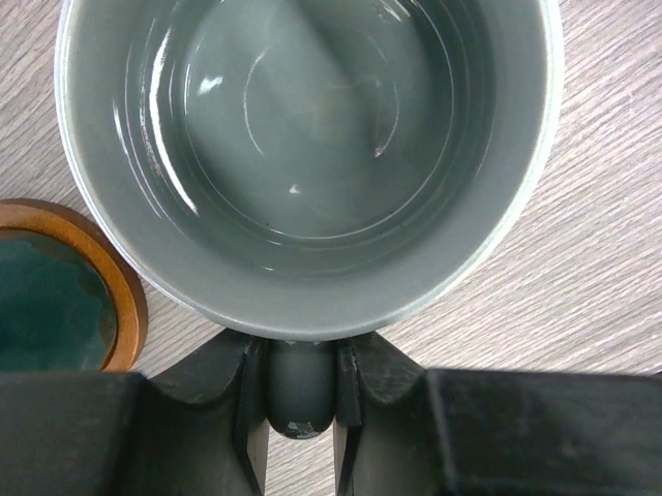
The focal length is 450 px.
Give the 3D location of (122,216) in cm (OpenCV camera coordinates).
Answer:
(-4.2, -0.6, 8.8)

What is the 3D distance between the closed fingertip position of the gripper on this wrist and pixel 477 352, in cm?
11.5

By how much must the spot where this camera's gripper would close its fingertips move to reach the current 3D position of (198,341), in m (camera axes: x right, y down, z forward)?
(-0.058, 0.029, 0.077)

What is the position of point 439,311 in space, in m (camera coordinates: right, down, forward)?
(0.051, 0.030, 0.217)

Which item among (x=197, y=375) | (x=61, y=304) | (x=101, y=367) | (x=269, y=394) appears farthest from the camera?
(x=101, y=367)

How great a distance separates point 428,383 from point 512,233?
180mm

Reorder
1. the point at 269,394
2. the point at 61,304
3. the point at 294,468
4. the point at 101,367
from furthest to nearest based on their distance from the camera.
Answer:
the point at 294,468, the point at 101,367, the point at 61,304, the point at 269,394

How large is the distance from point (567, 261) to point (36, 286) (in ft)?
0.739

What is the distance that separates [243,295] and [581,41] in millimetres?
169

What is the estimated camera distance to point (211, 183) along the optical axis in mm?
125

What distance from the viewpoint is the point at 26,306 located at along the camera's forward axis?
0.158m

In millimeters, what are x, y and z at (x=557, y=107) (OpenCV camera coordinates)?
(38, -24, 78)

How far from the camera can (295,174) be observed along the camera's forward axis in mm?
139

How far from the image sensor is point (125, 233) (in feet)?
0.286

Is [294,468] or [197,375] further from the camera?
[294,468]

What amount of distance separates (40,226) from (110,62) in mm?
146

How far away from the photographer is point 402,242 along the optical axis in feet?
0.367

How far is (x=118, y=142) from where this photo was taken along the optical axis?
0.090 m

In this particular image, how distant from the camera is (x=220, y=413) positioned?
2.60 inches

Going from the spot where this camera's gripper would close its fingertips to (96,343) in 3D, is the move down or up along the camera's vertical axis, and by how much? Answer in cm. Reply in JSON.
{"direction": "down", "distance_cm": 2.3}

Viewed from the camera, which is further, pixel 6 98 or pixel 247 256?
pixel 6 98

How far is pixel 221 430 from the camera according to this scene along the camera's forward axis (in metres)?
0.068

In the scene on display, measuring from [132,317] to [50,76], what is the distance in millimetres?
114

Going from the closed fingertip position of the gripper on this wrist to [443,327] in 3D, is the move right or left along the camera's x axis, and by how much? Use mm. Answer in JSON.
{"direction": "right", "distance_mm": 65}

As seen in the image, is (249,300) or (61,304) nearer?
(249,300)

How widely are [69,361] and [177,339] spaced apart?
0.060 m

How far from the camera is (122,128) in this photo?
92 millimetres
